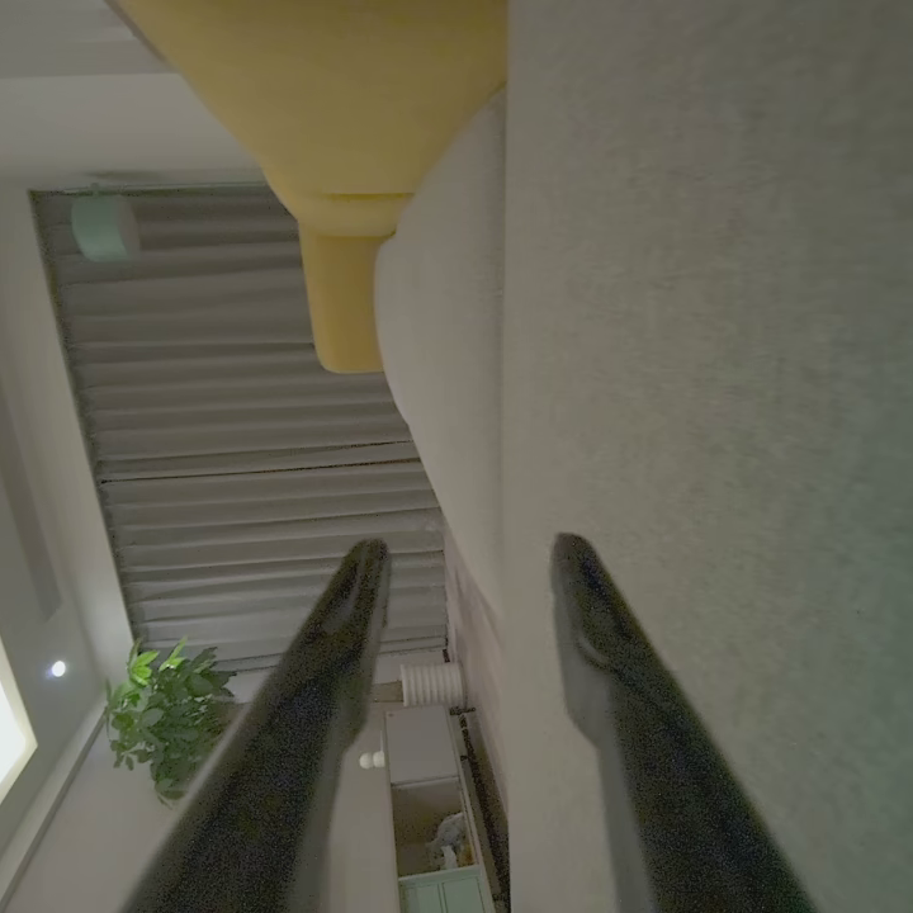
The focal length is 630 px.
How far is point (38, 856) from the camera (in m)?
2.983
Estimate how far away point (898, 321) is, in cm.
10.5
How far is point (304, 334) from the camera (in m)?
3.591
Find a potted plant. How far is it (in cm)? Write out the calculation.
Position in the image: (171, 699)
Edges: (128, 766), (200, 651)
Apparent span = sqrt((200 - 128)**2 + (766 - 651)**2) = 136 px
Physical span ~ 70.2 cm
Distance from the camera = focal length * physical span / apparent span = 630 * 70.2 / 136 = 325.2 cm
